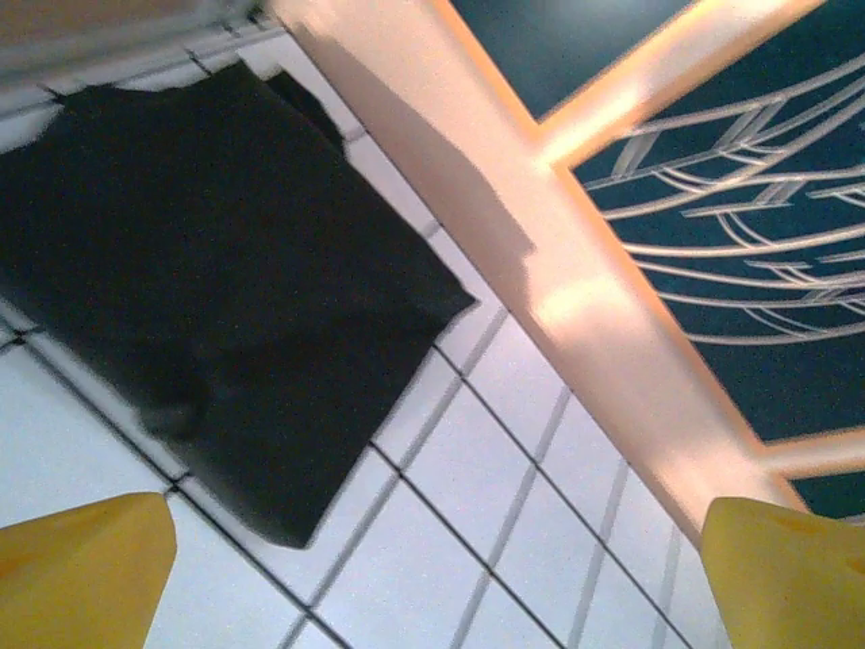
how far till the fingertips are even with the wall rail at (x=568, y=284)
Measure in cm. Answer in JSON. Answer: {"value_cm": 37.2}
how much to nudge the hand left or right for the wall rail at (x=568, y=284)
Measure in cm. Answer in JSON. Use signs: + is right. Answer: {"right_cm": 11.9}
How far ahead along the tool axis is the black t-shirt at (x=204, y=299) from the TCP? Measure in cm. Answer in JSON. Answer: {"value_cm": 17.6}
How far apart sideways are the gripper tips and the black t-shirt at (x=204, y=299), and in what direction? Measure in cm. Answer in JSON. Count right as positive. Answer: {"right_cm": -11.5}
